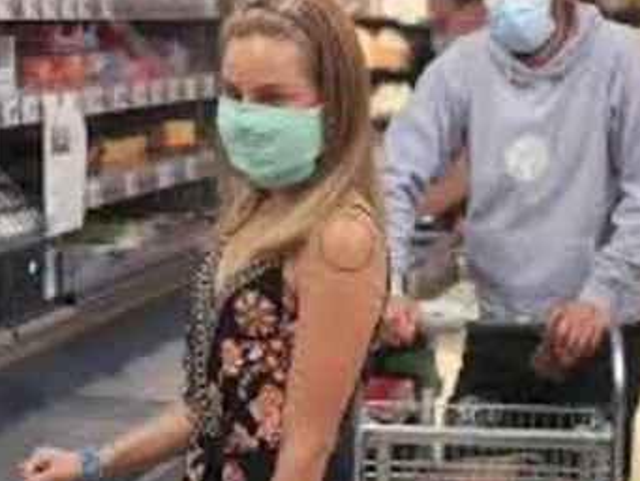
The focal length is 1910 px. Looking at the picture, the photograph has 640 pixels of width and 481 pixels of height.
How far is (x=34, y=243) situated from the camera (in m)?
4.55

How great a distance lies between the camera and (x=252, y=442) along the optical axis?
255 centimetres

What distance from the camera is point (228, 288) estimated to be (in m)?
2.53

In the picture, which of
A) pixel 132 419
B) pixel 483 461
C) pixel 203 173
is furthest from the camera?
pixel 203 173

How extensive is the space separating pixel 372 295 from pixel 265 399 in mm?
207

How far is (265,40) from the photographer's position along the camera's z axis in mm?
2490

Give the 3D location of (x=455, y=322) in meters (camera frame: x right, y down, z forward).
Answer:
(0.25, 0.15, 3.50)

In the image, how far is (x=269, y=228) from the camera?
251 centimetres

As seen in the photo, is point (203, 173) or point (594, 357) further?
point (203, 173)

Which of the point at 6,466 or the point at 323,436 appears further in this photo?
the point at 6,466

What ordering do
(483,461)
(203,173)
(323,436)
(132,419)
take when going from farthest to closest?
(203,173) > (132,419) > (483,461) > (323,436)

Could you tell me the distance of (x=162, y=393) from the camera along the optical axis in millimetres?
4404

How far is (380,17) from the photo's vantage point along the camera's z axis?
11939 millimetres

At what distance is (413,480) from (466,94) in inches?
31.8

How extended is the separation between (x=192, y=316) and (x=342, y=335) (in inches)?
12.9

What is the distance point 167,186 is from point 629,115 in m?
2.43

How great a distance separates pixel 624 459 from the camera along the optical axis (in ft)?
11.8

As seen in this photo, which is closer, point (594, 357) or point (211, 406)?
point (211, 406)

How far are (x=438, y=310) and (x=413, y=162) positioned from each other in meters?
0.31

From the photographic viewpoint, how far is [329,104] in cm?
253

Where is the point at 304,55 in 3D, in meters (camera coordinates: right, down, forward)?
(-0.02, -0.24, 2.51)

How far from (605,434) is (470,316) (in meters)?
0.57

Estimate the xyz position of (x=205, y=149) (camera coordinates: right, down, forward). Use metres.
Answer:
(-0.37, -0.29, 6.10)
